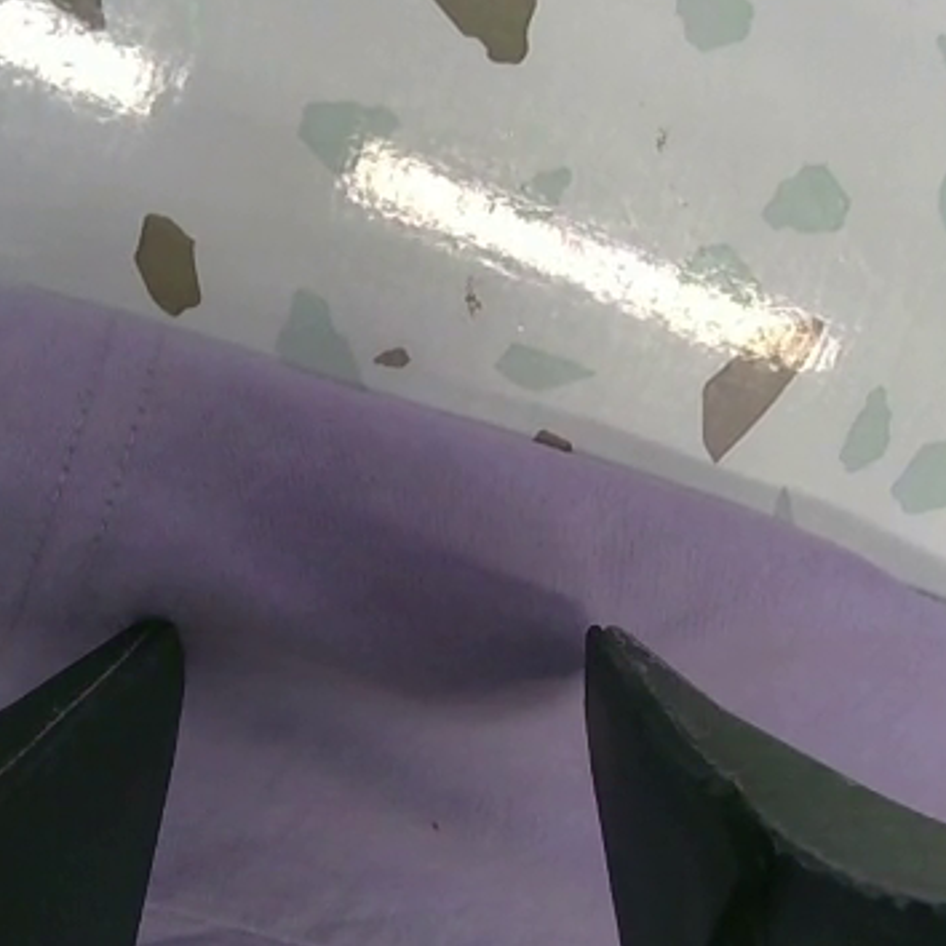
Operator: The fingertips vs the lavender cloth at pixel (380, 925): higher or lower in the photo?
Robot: higher
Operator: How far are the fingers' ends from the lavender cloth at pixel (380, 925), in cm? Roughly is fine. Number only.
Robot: 6
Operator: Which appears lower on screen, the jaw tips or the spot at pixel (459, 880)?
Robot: the spot at pixel (459, 880)
